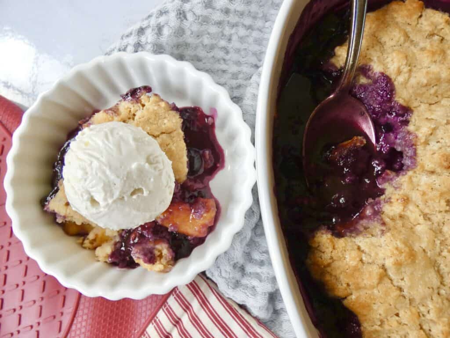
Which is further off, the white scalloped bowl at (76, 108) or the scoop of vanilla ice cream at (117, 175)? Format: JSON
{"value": "white scalloped bowl"}
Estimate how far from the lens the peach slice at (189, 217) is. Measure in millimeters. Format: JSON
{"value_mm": 306}
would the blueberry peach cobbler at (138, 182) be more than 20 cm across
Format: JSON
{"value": false}
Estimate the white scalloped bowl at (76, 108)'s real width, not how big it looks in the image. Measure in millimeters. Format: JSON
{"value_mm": 127}
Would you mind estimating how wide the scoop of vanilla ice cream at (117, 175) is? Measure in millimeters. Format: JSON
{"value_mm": 53}
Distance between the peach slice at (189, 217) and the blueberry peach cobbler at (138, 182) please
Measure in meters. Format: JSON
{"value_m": 0.036}
